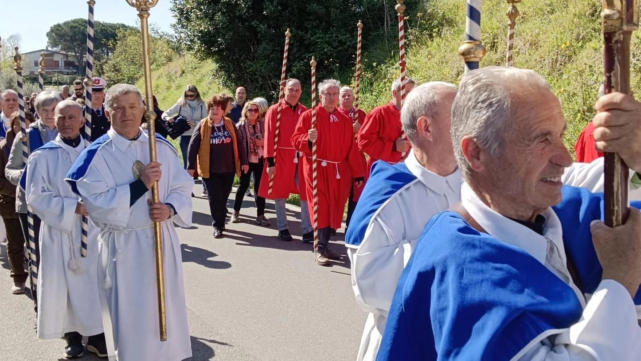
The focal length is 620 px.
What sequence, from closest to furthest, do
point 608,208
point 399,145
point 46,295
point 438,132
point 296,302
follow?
1. point 608,208
2. point 438,132
3. point 46,295
4. point 296,302
5. point 399,145

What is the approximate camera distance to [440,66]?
1249cm

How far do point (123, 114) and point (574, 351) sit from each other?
11.1 feet

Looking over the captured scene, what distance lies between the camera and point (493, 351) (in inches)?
54.7

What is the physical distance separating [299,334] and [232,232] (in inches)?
156

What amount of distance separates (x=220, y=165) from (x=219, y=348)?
13.8ft

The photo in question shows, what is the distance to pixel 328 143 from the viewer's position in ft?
25.5

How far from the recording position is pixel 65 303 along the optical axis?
4.96 m

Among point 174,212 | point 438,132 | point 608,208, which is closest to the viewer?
point 608,208

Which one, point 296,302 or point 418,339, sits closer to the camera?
point 418,339

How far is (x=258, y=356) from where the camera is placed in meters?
4.78

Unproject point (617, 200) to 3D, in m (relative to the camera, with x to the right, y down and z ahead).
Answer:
(0.73, 0.05, 1.54)

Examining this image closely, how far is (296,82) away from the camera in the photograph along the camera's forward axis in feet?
28.5

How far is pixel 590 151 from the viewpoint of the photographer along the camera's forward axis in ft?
17.1

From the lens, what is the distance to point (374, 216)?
2.63 m

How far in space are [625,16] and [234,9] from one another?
51.9 feet

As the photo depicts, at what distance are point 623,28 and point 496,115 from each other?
1.16ft

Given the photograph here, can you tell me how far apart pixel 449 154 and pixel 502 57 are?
937 cm

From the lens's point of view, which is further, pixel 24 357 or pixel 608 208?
pixel 24 357

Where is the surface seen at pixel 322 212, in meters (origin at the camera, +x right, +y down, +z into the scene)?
(0.02, 0.39, 7.57)

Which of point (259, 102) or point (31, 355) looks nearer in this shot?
point (31, 355)

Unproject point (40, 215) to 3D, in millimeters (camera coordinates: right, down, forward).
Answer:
(-2157, 266, 4785)

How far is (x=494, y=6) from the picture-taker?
13688 millimetres
